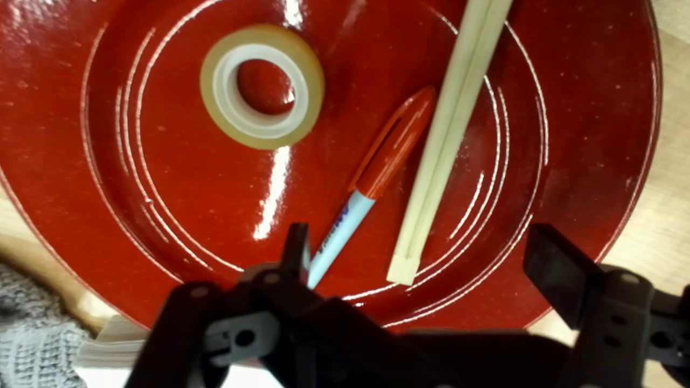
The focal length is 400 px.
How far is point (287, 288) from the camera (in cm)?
10.9
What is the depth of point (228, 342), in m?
0.110
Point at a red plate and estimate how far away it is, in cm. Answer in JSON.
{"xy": [159, 205], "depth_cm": 19.4}
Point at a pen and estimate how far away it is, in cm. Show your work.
Position in the image: (403, 128)
Endpoints: (355, 177), (382, 194)
Apparent span = sqrt((382 - 355)^2 + (194 - 177)^2) = 32 px
Physical span ≈ 1.4 cm
Depth = focal length * physical span / apparent span = 400 * 1.4 / 32 = 17.5 cm
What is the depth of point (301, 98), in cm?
15.0
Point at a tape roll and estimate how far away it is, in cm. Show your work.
Position in the image: (264, 42)
Endpoints: (237, 31), (290, 144)
Apparent span = sqrt((290 - 237)^2 + (144 - 31)^2) = 125 px
Physical span ≈ 4.5 cm
Depth = focal length * physical span / apparent span = 400 * 4.5 / 125 = 14.4 cm
